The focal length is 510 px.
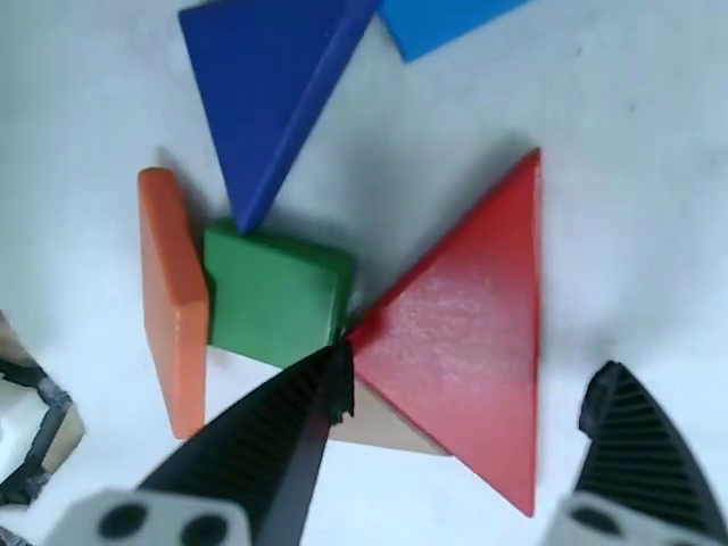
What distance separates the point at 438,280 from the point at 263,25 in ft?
0.23

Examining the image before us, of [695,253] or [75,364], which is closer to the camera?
[695,253]

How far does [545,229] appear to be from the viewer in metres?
0.12

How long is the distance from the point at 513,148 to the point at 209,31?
7.2 cm

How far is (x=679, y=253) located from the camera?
113 millimetres

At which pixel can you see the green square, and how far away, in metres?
(273,295), 0.136 metres

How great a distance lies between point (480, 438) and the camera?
14.5 cm

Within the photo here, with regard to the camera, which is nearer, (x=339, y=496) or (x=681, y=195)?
(x=681, y=195)

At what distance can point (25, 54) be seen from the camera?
0.14 metres

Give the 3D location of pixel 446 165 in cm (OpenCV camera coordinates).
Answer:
(1.6, -2.5, 11.8)

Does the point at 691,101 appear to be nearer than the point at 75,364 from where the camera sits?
Yes

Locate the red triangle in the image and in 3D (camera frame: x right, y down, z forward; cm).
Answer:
(466, 340), at (2.4, 1.7, 13.3)

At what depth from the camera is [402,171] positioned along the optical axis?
122mm

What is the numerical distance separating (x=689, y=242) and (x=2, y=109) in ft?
0.60

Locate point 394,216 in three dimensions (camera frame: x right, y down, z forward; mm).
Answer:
(5, -14, 128)

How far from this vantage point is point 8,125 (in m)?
0.15

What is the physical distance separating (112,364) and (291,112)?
123mm

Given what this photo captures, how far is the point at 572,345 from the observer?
130 mm

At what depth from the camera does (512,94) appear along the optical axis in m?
0.11
